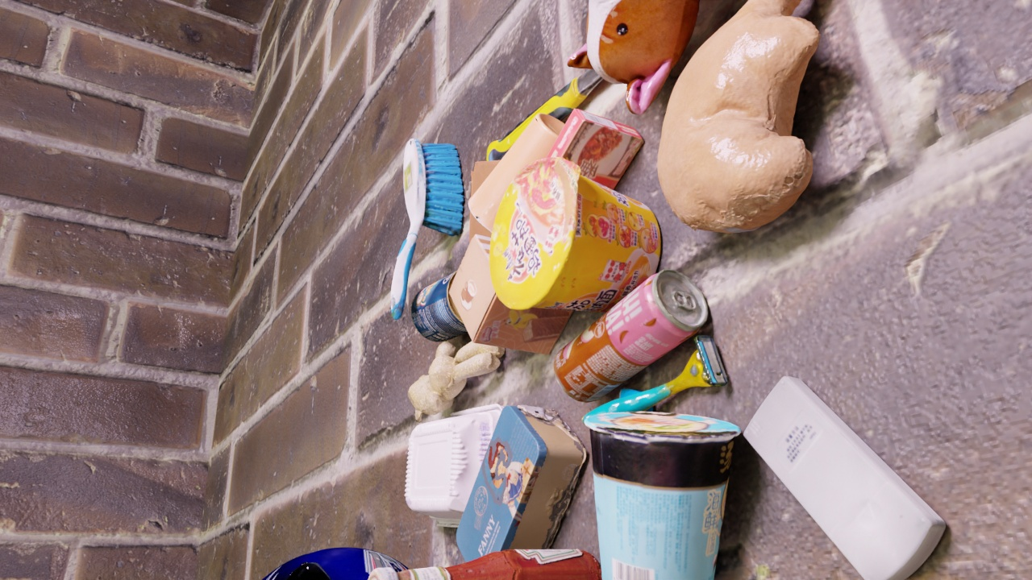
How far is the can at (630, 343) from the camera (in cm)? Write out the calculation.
Opposite edges: (564, 390), (696, 286)
Real span parallel to the image plane: about 14.3 cm
Span in the image = sqrt((696 - 564)^2 + (390 - 286)^2) = 168 px
Focal length: about 740 px
Distance from the camera = focal length * real span / span in the image = 740 * 14.3 / 168 = 63.0 cm
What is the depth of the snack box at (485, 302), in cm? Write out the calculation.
Opposite edges: (458, 267), (551, 351)
Real span parallel to the image plane: about 13.1 cm
Span in the image = sqrt((551 - 458)^2 + (351 - 267)^2) = 125 px
Distance from the camera = focal length * real span / span in the image = 740 * 13.1 / 125 = 77.6 cm
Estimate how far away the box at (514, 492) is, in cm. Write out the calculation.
Opposite edges: (531, 406), (473, 560)
Real span parallel to the image plane: about 16.3 cm
Span in the image = sqrt((531 - 473)^2 + (560 - 406)^2) = 165 px
Distance from the camera = focal length * real span / span in the image = 740 * 16.3 / 165 = 73.1 cm
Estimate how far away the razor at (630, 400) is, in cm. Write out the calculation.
Opposite edges: (584, 416), (726, 370)
Real span parallel to the image plane: about 12.0 cm
Span in the image = sqrt((726 - 584)^2 + (416 - 370)^2) = 149 px
Distance from the camera = focal length * real span / span in the image = 740 * 12.0 / 149 = 59.6 cm
